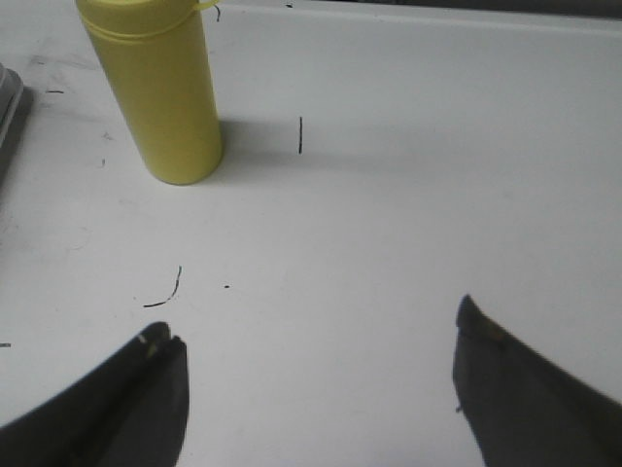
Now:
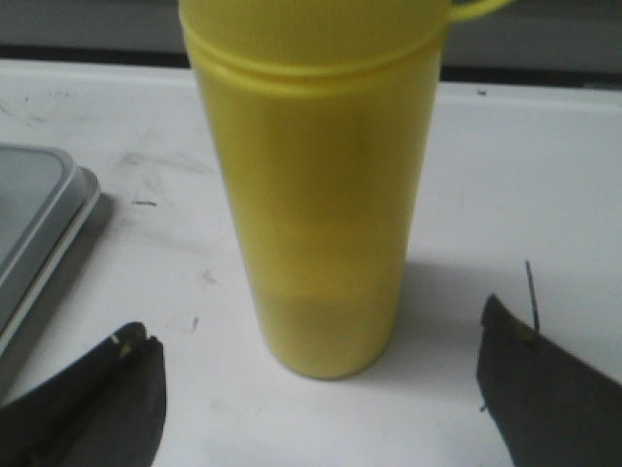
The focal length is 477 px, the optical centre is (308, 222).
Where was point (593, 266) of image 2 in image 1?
[335, 117]
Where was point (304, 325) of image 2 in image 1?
[165, 153]
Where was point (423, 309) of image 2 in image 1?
[239, 147]
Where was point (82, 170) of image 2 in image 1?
[8, 72]
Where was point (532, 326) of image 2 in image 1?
[297, 151]
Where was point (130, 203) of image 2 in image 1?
[44, 92]
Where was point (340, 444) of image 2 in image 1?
[193, 214]
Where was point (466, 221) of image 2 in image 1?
[269, 95]
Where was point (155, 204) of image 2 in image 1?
[63, 92]
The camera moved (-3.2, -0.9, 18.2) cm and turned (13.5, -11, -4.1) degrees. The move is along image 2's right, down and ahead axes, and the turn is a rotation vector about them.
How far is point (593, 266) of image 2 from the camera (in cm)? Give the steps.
Match in image 1: (335, 117)
Lens distortion: small
Corrected for the turn = (335, 117) rotated by (-13.5, 11, 4.1) degrees = (431, 235)
Shift in x = 431 - 593 = -162 px
Pixels from centre = 431 - 308 = 123 px
Depth = (focal length · move right - pixels from centre · move ahead) / shift = (477 · (-3.2) - 123 · 18.2) / (-162) = (-1526.4 - 2238.6) / (-162) = -3765 / (-162) = 23.2 cm
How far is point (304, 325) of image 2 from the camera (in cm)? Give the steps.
Match in image 1: (165, 153)
Lens distortion: small
Corrected for the turn = (165, 153) rotated by (-13.5, 11, 4.1) degrees = (263, 260)
Shift in y = 260 - 325 = -65 px
Pixels from centre = 260 - 222 = 38 px
Depth = (focal length · move down - pixels from centre · move ahead) / shift = (477 · (-0.9) - 38 · 18.2) / (-65) = (-429.3 - 691.6) / (-65) = -1120.9 / (-65) = 17.2 cm
